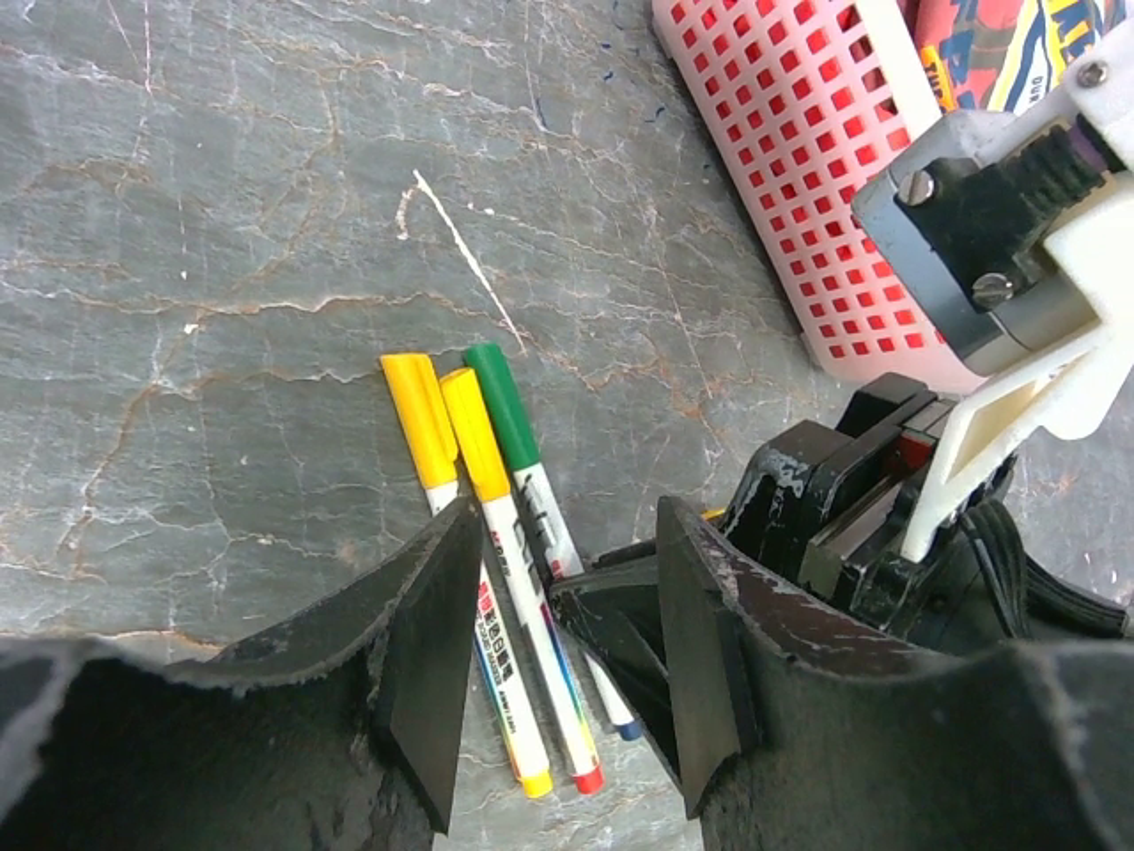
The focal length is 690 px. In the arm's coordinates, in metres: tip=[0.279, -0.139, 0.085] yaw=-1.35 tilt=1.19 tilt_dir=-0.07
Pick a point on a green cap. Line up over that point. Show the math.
Green cap: at (486, 359)
Where the gripper would land: (426, 531)
Gap right in the picture: about 0.012 m
Gap up in the picture: about 0.053 m
Picture right, in the arm's axes = (cos(yaw), sin(yaw)) = (cos(-1.35), sin(-1.35)) = (0.219, -0.976)
Picture up, in the arm's axes = (-sin(yaw), cos(yaw)) = (0.976, 0.219)
Move = gap right * picture right + gap up * picture up = 0.012 * (0.219, -0.976) + 0.053 * (0.976, 0.219) = (0.054, 0.000) m
New position = tip + move = (0.279, -0.139) + (0.054, 0.000) = (0.333, -0.139) m
Length of the move = sqrt(0.054^2 + 0.000^2) = 0.054 m
Lined up before moving (within 0.02 m)? 0.054 >= 0.02, so no
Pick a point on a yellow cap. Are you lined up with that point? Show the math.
Yellow cap: at (458, 385)
Where the gripper would land: (426, 531)
Gap right in the picture: about 0.004 m
Gap up in the picture: about 0.043 m
Picture right, in the arm's axes = (cos(yaw), sin(yaw)) = (cos(-1.35), sin(-1.35)) = (0.219, -0.976)
Picture up, in the arm's axes = (-sin(yaw), cos(yaw)) = (0.976, 0.219)
Move = gap right * picture right + gap up * picture up = 0.004 * (0.219, -0.976) + 0.043 * (0.976, 0.219) = (0.043, 0.006) m
New position = tip + move = (0.279, -0.139) + (0.043, 0.006) = (0.322, -0.133) m
Length of the move = sqrt(0.043^2 + 0.006^2) = 0.043 m
Lined up (within 0.02 m)? 0.043 >= 0.02, so no
